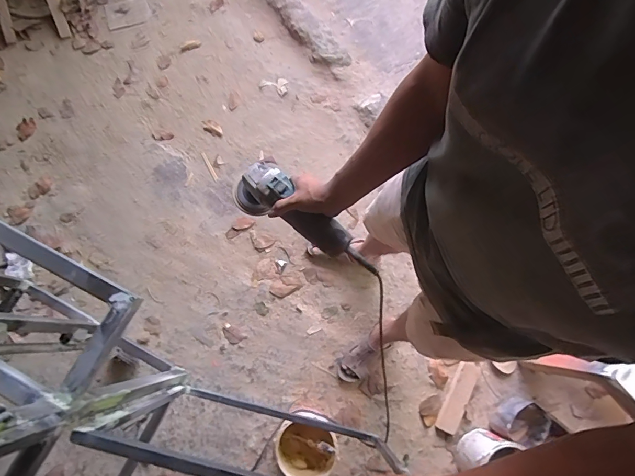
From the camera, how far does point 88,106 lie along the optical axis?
5.242 feet

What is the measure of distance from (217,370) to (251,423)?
214mm

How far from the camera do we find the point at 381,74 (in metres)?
1.644

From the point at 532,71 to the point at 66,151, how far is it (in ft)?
5.939

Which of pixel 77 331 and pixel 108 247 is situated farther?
pixel 108 247

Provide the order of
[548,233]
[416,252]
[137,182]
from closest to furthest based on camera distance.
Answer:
[548,233], [416,252], [137,182]

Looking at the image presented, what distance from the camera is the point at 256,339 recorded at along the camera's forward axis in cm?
143.9

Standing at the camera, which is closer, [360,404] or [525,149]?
[525,149]

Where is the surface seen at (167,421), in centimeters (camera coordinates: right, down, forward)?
(-52.1, 63.4, 137.0)

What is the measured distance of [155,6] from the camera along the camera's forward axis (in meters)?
1.704

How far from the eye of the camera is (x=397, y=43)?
1719mm

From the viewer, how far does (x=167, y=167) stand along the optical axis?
5.161 feet

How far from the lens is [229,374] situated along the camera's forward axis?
55.57 inches

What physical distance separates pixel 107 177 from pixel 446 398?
153.9 centimetres

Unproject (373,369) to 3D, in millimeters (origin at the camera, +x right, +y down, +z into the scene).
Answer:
(193, 458, 1405)

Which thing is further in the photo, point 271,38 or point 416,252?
point 271,38

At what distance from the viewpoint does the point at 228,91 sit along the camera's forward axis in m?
1.656

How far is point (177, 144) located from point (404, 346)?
1210 millimetres

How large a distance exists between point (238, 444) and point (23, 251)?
1.039 m

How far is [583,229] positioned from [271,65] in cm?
169.3

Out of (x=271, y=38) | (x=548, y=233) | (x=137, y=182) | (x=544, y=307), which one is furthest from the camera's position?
(x=271, y=38)

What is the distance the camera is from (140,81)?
1660mm

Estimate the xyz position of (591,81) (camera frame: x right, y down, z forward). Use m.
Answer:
(0.135, -0.078, 0.195)
